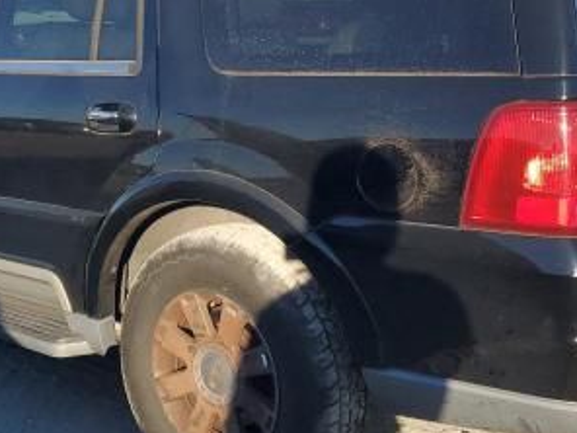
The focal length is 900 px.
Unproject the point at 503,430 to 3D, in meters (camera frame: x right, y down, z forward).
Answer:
(0.56, 0.55, 2.42)

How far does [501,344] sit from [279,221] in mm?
681

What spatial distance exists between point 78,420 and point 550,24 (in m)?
2.30

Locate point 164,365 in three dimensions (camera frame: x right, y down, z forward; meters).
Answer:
(-0.40, 0.48, 2.92)

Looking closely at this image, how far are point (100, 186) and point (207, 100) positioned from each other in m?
0.54

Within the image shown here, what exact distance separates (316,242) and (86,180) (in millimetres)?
944

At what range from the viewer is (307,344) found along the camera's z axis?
2545mm

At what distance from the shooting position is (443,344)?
2399 millimetres

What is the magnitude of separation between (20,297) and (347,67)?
5.50 ft

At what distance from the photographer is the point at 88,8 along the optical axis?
313 cm

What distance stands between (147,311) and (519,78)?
139cm

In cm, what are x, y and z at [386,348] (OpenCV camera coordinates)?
(26, 35, 249)

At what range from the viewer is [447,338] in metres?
2.39

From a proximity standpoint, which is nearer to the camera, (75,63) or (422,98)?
(422,98)

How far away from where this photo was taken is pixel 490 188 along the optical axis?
225 cm

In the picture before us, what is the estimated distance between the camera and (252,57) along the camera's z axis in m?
2.67

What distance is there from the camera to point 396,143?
2357mm

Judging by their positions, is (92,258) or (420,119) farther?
(92,258)

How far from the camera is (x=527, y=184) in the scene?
221 cm

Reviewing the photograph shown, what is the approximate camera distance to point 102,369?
3.97 m

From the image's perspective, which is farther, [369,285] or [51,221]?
[51,221]
